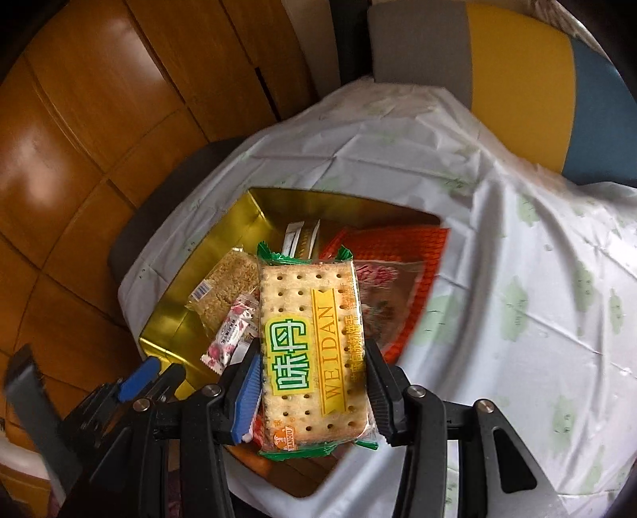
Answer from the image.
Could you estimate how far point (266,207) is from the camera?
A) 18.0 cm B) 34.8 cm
B
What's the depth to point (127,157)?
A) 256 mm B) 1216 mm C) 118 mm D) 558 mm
D
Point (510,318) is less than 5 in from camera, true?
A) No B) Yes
A
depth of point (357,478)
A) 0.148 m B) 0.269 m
A
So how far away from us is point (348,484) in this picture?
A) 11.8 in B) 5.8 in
B
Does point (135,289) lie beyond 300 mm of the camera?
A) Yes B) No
A
